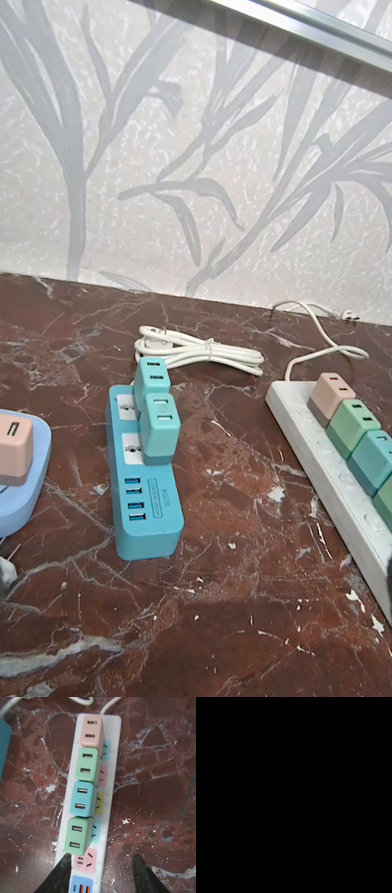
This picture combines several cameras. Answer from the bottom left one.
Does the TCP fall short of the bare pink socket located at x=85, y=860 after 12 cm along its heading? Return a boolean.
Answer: False
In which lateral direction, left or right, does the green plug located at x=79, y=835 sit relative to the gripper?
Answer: Left
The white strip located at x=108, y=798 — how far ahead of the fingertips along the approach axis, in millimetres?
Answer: Approx. 95 mm
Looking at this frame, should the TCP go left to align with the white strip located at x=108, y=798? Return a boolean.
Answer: False
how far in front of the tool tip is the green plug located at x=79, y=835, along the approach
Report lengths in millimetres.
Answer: Approx. 37 mm
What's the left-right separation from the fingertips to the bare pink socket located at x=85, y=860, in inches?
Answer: Left 0.8 in
